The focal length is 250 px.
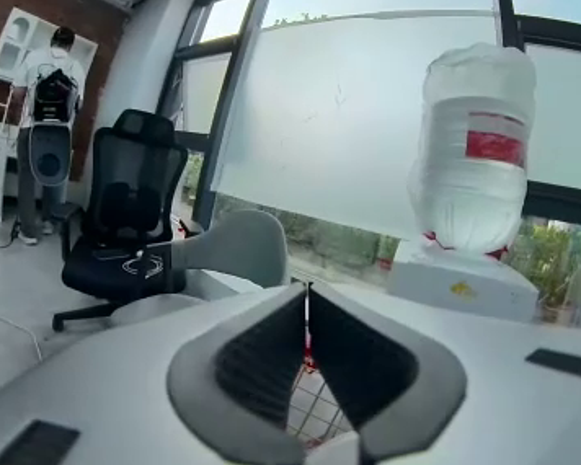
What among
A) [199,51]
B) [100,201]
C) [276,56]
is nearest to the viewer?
[100,201]

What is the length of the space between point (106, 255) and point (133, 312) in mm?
422

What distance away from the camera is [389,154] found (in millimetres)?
1078

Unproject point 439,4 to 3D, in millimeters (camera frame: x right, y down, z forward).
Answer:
(810, -1156, 795)

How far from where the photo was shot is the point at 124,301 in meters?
0.836

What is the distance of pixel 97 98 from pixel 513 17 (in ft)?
12.166

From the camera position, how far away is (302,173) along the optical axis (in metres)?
1.330

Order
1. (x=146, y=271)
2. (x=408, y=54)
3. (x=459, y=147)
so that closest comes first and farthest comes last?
(x=459, y=147) < (x=146, y=271) < (x=408, y=54)

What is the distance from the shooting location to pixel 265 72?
4.582ft

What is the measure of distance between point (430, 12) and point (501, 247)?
126.5cm

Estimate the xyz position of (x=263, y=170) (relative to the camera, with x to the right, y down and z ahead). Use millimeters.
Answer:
(-168, -373, 1464)

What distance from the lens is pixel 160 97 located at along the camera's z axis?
1929mm

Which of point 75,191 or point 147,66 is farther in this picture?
point 75,191

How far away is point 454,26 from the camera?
0.793 metres

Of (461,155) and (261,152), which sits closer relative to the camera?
(461,155)

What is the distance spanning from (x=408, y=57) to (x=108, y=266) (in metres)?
1.681

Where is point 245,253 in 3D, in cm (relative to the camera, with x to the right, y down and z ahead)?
(-16.7, 8.2, 94.0)

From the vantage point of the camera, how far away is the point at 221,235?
973 millimetres

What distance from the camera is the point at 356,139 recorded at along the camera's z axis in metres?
1.150

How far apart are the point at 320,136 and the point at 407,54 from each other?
643 mm

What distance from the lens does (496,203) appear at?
40.3cm

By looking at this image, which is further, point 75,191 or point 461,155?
point 75,191

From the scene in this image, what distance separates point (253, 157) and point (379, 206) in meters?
0.831
